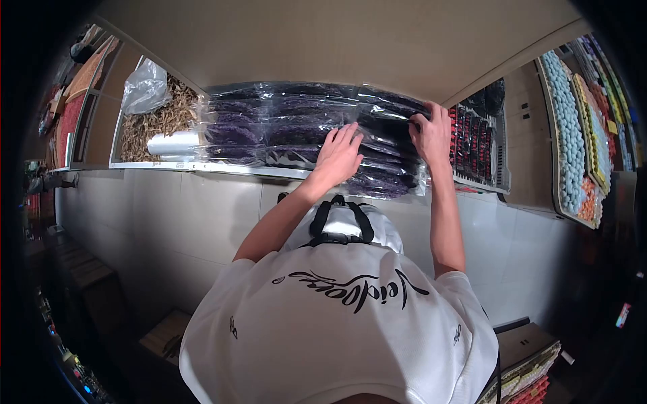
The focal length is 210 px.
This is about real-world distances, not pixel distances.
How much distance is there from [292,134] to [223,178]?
4.494 ft

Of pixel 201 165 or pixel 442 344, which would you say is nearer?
pixel 442 344

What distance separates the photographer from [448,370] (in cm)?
14.8

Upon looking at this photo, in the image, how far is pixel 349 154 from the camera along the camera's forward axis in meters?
0.424

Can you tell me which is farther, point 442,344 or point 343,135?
point 343,135

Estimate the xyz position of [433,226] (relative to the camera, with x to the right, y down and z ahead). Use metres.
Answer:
(0.220, 0.025, 0.426)

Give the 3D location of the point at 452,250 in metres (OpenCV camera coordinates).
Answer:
(0.251, 0.074, 0.390)

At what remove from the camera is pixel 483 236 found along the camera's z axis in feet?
5.828

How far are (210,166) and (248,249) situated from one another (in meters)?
0.390

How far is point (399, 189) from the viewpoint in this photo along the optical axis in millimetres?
525

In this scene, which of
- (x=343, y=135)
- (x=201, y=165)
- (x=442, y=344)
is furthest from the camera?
(x=201, y=165)

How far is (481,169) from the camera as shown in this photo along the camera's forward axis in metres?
0.520

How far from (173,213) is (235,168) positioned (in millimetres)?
1848

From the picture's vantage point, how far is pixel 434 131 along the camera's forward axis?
0.355m

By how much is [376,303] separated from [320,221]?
0.944 ft

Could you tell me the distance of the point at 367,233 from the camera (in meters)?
0.467

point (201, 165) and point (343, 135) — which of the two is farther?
point (201, 165)

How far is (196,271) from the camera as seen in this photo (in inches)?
74.15

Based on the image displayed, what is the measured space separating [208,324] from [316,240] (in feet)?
0.954

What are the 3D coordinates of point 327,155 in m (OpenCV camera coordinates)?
(-0.017, -0.126, 0.424)

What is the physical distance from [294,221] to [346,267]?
0.158 meters

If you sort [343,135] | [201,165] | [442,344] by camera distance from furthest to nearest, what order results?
[201,165] > [343,135] > [442,344]

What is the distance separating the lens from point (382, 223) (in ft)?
1.750
